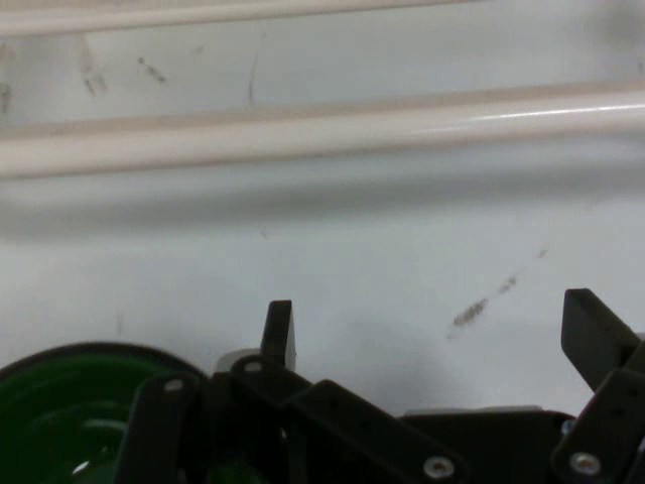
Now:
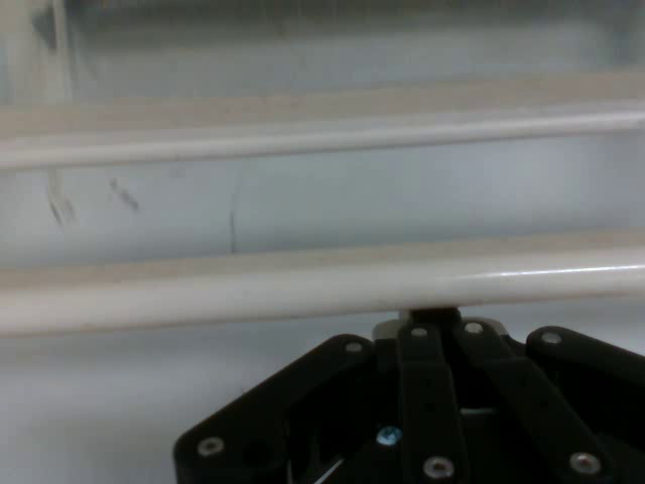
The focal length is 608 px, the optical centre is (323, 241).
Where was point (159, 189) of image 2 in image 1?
[183, 64]
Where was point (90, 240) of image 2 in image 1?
[122, 110]
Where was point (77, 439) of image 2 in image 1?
[121, 273]
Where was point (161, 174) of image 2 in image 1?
[184, 51]
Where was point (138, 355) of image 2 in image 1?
[171, 206]
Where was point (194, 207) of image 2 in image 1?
[215, 80]
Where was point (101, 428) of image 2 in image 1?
[141, 264]
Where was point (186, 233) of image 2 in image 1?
[209, 103]
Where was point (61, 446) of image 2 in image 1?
[108, 279]
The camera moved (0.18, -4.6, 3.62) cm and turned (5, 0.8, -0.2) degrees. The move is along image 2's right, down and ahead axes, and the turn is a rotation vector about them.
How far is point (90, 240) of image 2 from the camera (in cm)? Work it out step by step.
In image 1: (122, 110)
Lens distortion: small
With the camera's turn undone = (122, 110) rotated by (-5, -0.8, 0.2) degrees = (116, 163)
Parallax in y = 163 − 240 = -77 px
Pixels from centre = 163 − 241 = -78 px
Depth = (focal length × move down − pixels from centre × move ahead) ÷ parallax = (608 × (-4.6) − (-78) × 3.62) ÷ (-77) = (-2796.8 − (-282.36)) ÷ (-77) = -2514.44 ÷ (-77) = 32.7 cm
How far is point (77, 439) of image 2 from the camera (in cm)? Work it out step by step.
In image 1: (121, 273)
Lens distortion: small
With the camera's turn undone = (121, 273) rotated by (-5, -0.8, 0.2) degrees = (110, 326)
Parallax in y = 326 − 439 = -113 px
Pixels from centre = 326 − 241 = 85 px
Depth = (focal length × move down − pixels from centre × move ahead) ÷ parallax = (608 × (-4.6) − 85 × 3.62) ÷ (-113) = (-2796.8 − 307.7) ÷ (-113) = -3104.5 ÷ (-113) = 27.5 cm
